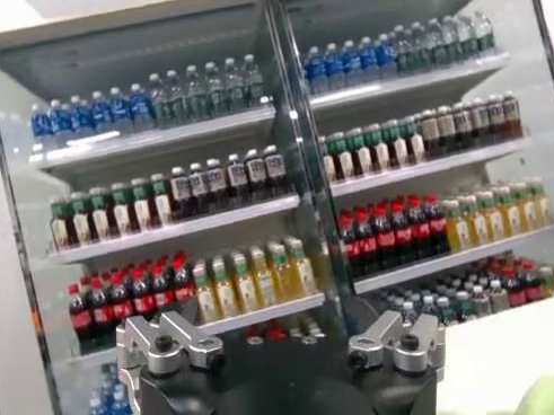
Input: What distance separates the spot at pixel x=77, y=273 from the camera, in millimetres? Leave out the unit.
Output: 1482
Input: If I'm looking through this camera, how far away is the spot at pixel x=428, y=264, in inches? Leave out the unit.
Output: 53.6
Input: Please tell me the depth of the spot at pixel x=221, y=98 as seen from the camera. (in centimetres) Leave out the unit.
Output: 137.2
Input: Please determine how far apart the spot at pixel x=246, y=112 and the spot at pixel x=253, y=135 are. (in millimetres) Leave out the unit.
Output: 161
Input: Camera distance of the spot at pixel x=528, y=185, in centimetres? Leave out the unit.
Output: 149.9
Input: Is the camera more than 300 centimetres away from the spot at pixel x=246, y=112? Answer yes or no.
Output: no
